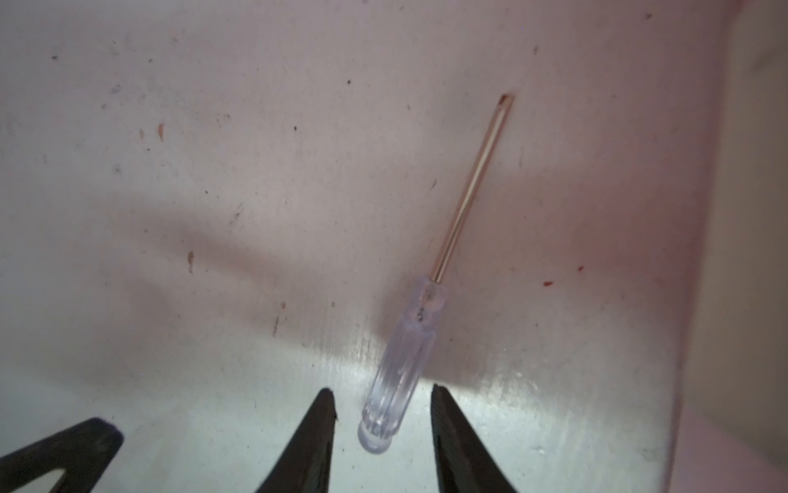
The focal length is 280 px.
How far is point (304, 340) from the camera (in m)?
0.134
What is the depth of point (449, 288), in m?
0.117
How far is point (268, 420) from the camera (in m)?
0.143
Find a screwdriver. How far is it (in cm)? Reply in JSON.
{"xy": [411, 341], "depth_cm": 12.2}
